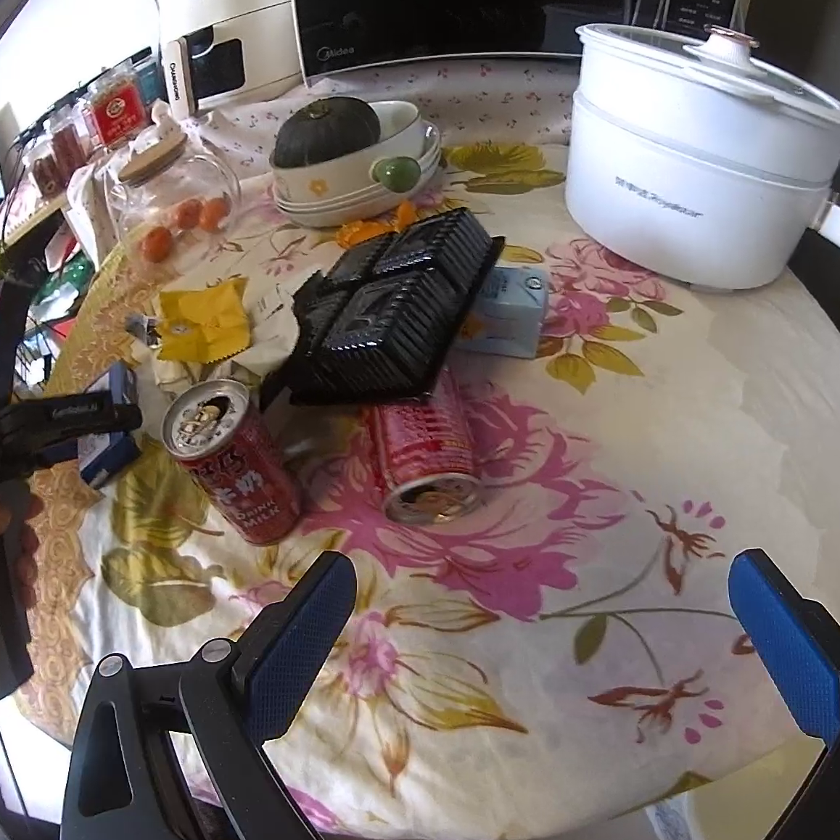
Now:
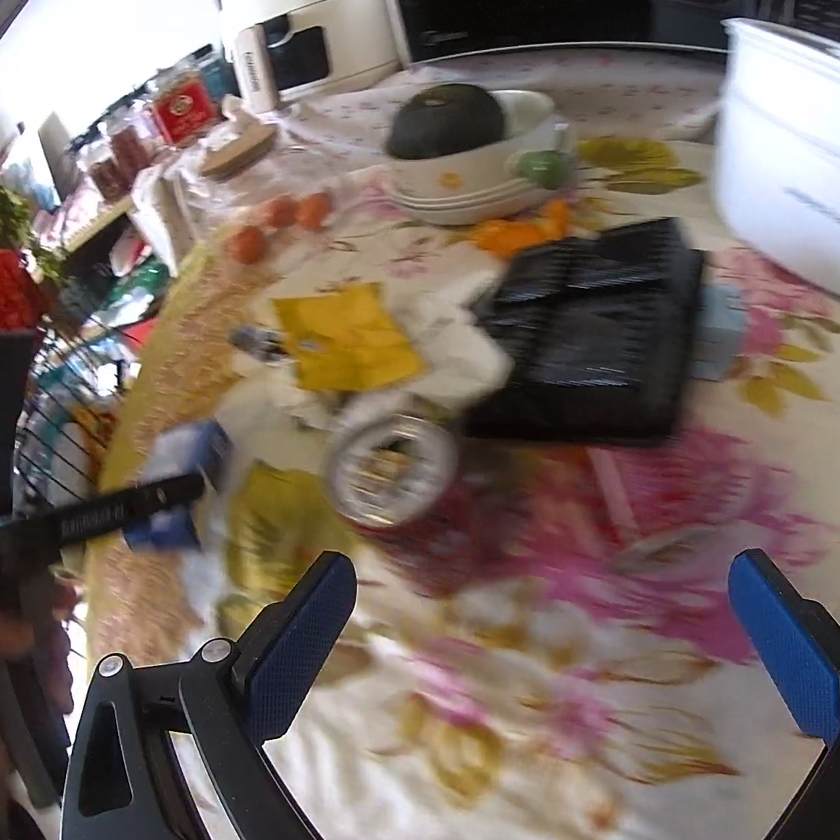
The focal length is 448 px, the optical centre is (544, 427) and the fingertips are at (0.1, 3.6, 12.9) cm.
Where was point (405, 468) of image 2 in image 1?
[218, 419]
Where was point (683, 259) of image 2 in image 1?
[476, 244]
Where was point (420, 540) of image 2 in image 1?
[225, 476]
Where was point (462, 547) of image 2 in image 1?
[262, 488]
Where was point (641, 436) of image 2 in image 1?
[406, 395]
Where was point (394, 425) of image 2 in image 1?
[217, 387]
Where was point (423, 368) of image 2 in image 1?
[252, 344]
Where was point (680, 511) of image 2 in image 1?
[431, 461]
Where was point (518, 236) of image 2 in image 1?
[366, 233]
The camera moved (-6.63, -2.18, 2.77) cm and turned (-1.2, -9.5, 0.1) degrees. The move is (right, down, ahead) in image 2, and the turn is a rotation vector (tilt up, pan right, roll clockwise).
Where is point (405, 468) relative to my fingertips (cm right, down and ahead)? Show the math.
Same point in image 1: (218, 419)
Lens distortion: too large to triangulate
Depth ~ 14.8 cm
Right of the camera ~ -4.8 cm
Down from the camera ~ 1.4 cm
Offset = (right, down, depth) - fingertips = (-4.8, 1.4, 14.8) - (0.1, 3.6, 12.9) = (-4.9, -2.2, 1.9) cm
Would closing now pinch that exact spot? no
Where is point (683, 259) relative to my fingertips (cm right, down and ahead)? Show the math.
Same point in image 1: (476, 244)
Lens distortion: too large to triangulate
Depth ~ 18.4 cm
Right of the camera ~ 6.2 cm
Down from the camera ~ -7.5 cm
Offset = (right, down, depth) - fingertips = (6.2, -7.5, 18.4) - (0.1, 3.6, 12.9) = (6.1, -11.1, 5.5) cm
Would closing now pinch that exact spot? no
